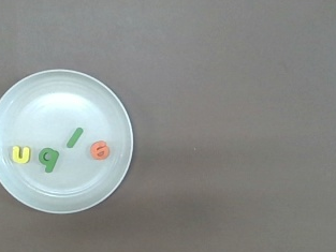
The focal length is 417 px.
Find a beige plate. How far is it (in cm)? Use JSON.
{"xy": [58, 96], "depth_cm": 57.8}
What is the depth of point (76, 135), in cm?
58.4
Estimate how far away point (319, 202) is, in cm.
59.9
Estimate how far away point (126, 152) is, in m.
0.575
